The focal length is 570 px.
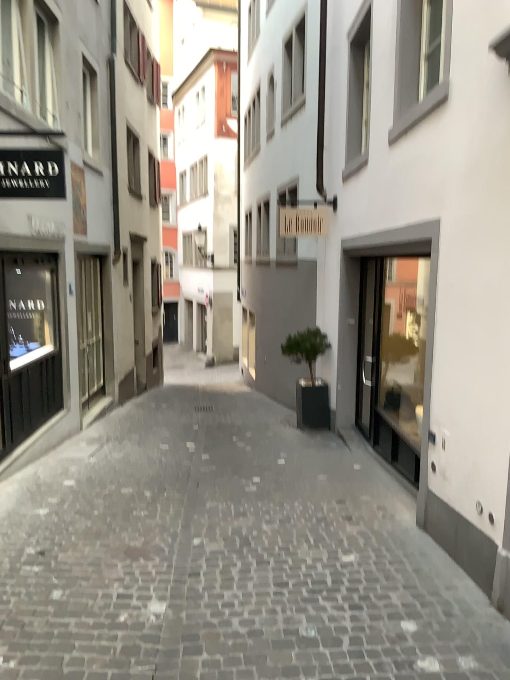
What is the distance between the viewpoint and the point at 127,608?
3.05 m

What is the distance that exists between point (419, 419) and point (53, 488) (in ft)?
10.4

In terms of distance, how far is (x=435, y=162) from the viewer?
3885 mm

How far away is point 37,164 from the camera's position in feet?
14.6

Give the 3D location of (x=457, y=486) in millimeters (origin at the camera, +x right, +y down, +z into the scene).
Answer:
(1267, 935, 3586)

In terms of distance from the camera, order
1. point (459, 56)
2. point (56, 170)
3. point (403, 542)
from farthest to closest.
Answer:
1. point (56, 170)
2. point (403, 542)
3. point (459, 56)

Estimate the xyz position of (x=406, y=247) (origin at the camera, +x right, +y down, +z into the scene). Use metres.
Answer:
(1.19, -0.72, 4.50)

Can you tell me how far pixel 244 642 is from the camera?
2.74m

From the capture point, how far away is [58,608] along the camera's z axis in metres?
3.01

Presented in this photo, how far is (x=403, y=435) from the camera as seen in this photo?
4.76 meters

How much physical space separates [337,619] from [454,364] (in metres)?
1.70

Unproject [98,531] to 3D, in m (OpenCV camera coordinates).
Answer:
(-1.14, 1.39, 4.10)

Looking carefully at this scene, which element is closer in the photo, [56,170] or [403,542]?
[403,542]

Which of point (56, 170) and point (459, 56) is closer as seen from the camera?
point (459, 56)

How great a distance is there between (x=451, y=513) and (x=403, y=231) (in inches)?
83.3

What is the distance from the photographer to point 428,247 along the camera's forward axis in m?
4.09

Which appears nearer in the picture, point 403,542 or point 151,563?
point 151,563

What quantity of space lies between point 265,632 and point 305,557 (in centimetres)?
88

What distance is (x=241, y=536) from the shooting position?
4039 mm

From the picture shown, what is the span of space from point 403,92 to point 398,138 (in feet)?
1.13

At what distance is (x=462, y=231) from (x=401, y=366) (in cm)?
158

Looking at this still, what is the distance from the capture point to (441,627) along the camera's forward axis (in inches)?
112

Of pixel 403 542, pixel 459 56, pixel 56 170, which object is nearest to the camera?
pixel 459 56
